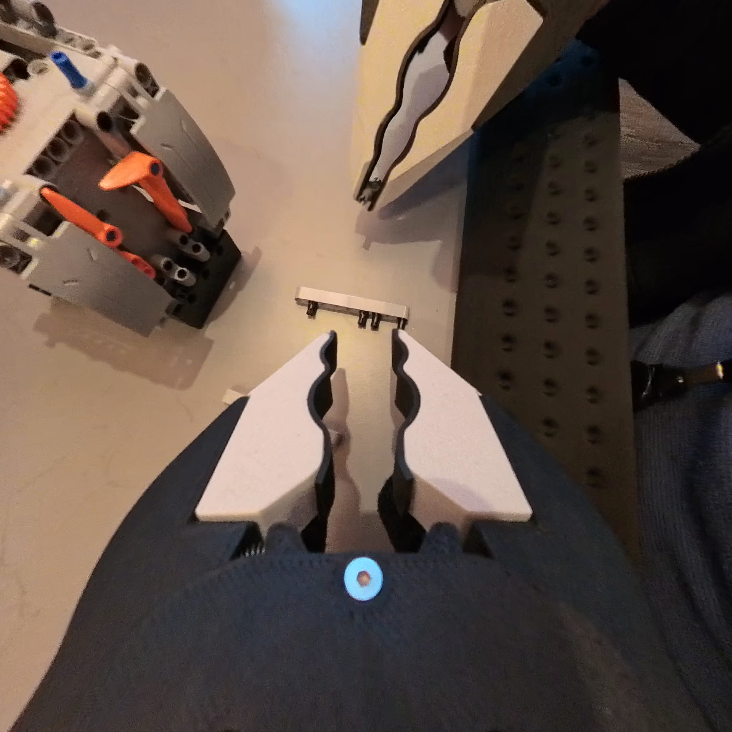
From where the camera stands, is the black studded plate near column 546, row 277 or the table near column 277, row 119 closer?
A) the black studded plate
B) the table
A) the black studded plate
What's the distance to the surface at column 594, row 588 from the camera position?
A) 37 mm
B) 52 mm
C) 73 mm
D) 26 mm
B) 52 mm
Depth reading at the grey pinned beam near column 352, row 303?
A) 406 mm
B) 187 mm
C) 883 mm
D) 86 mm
B) 187 mm
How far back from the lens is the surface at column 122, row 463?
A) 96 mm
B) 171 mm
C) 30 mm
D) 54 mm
B) 171 mm
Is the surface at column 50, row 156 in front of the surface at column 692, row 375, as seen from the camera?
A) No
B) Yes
B) Yes
